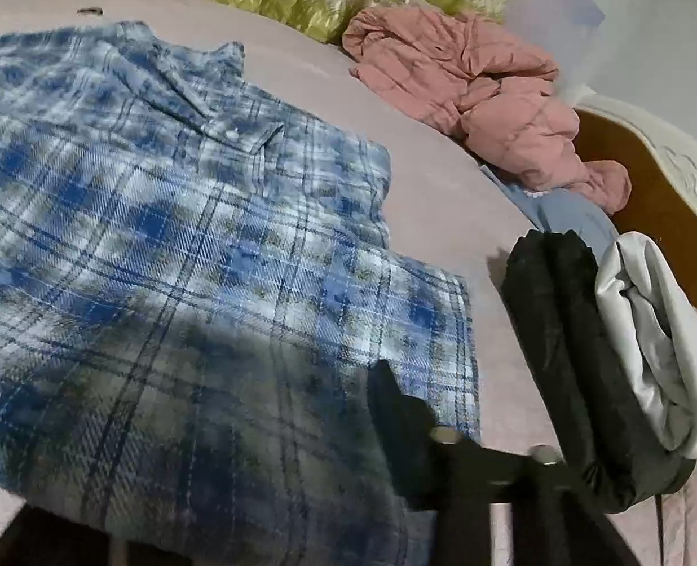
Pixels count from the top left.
Depth of pixel x=278, y=62 from the viewer? Report lengths in millimeters.
499
Tell which is farther away: pixel x=504, y=134 or pixel x=197, y=547.
pixel x=504, y=134
What's the depth to pixel x=94, y=89? Report lengths in millimeters.
181
